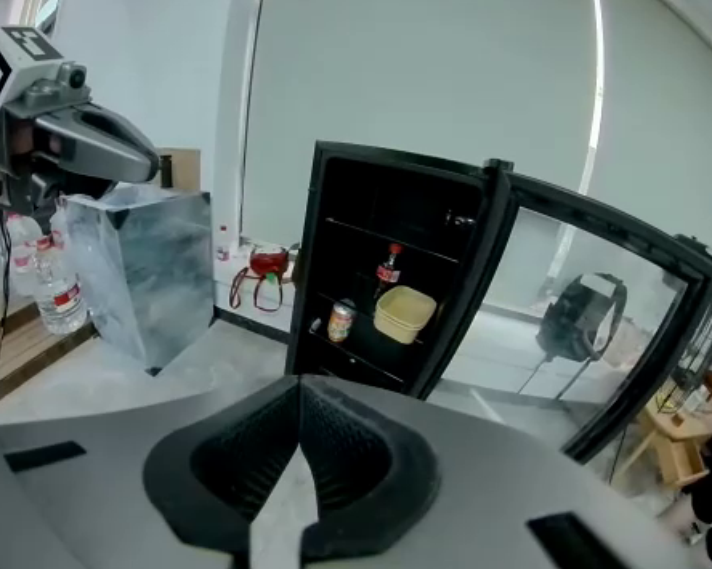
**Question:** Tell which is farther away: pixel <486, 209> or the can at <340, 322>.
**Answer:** the can at <340, 322>

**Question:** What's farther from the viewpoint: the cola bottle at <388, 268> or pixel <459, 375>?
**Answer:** pixel <459, 375>

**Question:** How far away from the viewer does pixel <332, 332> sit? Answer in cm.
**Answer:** approximately 71 cm

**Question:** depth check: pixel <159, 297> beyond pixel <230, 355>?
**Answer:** no

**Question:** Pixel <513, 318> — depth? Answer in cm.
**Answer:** approximately 137 cm

